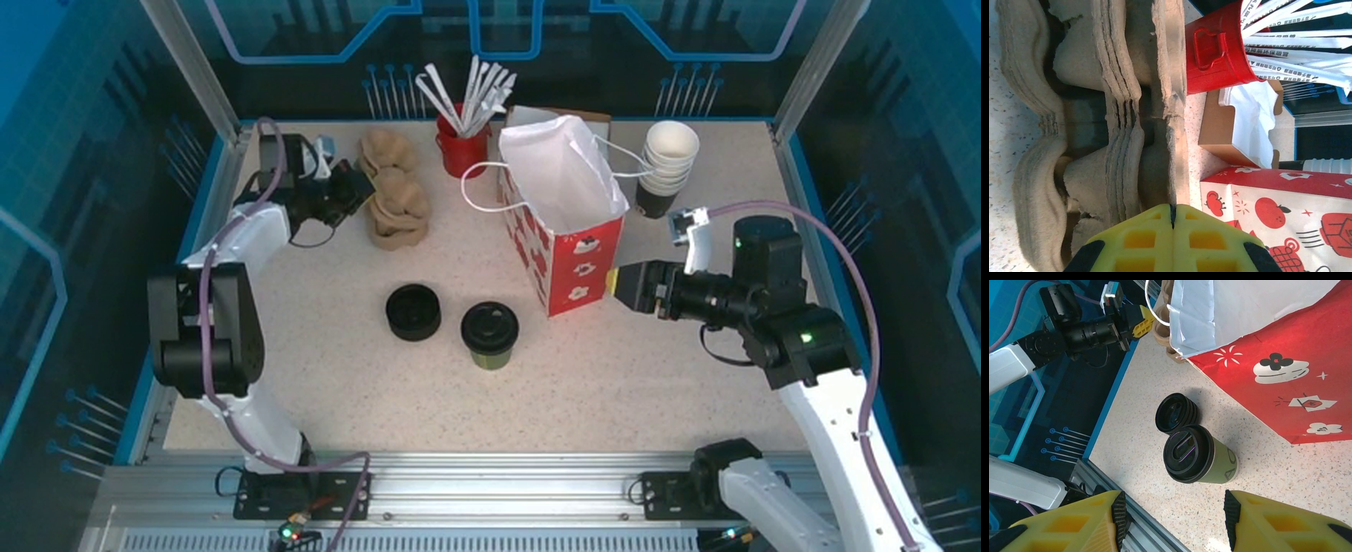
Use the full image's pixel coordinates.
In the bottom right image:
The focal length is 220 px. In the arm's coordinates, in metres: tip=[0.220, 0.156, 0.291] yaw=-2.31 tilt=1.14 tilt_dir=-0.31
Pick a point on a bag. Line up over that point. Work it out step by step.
Bag: pixel (1273, 348)
Where the gripper would land: (1326, 526)
Offset right in the picture ≈ 0.044 m (measured in the arm's xy plane; from this camera angle, the point appears left of the landing spot)
Offset up in the picture ≈ 0.097 m
Picture right, in the arm's axes = (cos(yaw), sin(yaw)) = (cos(-2.31), sin(-2.31)) = (-0.674, -0.739)
Picture up, in the arm's axes = (-sin(yaw), cos(yaw)) = (0.739, -0.674)
Move = offset right × picture right + offset up × picture up = 0.044 × (-0.674, -0.739) + 0.097 × (0.739, -0.674) = (0.042, -0.098) m
New position = tip + move = (0.220, 0.156) + (0.042, -0.098) = (0.262, 0.058) m
Distance to move = √(0.042² + (-0.098)²) = 0.107 m
Lined up before moving (within 0.02 m)? 0.107 ≥ 0.02, so no
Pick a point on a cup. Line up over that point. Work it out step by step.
Cup: pixel (1195, 455)
Where the gripper would land: (1326, 526)
Offset right in the picture ≈ -0.104 m
Offset up in the picture ≈ 0.087 m
Picture right, in the arm's axes = (cos(yaw), sin(yaw)) = (cos(-2.31), sin(-2.31)) = (-0.674, -0.739)
Picture up, in the arm's axes = (-sin(yaw), cos(yaw)) = (0.739, -0.674)
Move = offset right × picture right + offset up × picture up = -0.104 × (-0.674, -0.739) + 0.087 × (0.739, -0.674) = (0.134, 0.018) m
New position = tip + move = (0.220, 0.156) + (0.134, 0.018) = (0.354, 0.174) m
Distance to move = √(0.134² + 0.018²) = 0.135 m
Lined up before moving (within 0.02 m)? 0.135 ≥ 0.02, so no
